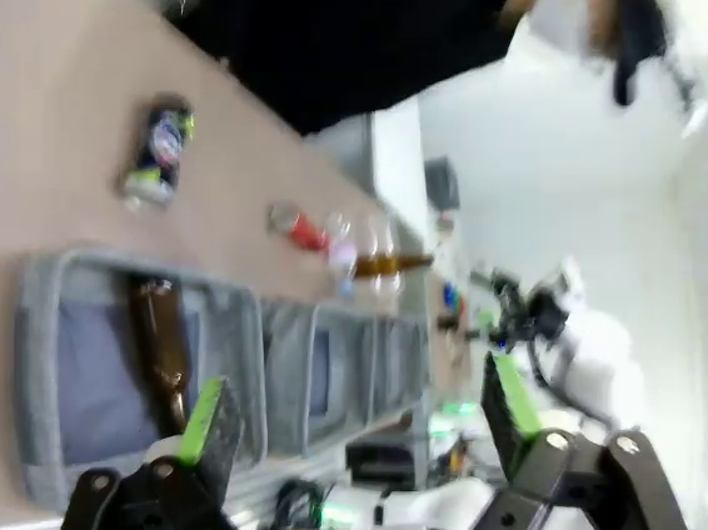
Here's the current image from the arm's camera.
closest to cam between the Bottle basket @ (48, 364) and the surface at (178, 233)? the Bottle basket @ (48, 364)
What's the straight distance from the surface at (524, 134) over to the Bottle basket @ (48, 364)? Just about 2.9 meters.
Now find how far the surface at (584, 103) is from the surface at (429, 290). Estimated: 1.5 meters.
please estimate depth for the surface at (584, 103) Its depth is about 2.3 meters.
